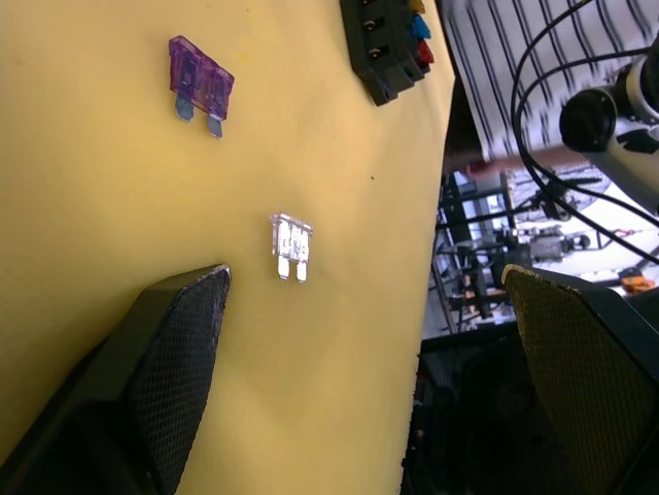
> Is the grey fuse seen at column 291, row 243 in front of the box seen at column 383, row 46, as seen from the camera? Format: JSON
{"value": true}
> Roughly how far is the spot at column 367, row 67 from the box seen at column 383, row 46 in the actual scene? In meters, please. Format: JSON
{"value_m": 0.014}
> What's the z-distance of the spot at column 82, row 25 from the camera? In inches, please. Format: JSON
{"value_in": 3.1}
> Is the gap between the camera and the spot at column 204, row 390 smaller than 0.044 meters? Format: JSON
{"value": false}
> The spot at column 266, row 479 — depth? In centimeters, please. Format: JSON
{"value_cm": 9.5}
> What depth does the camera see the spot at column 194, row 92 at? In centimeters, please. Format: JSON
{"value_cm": 9.7}
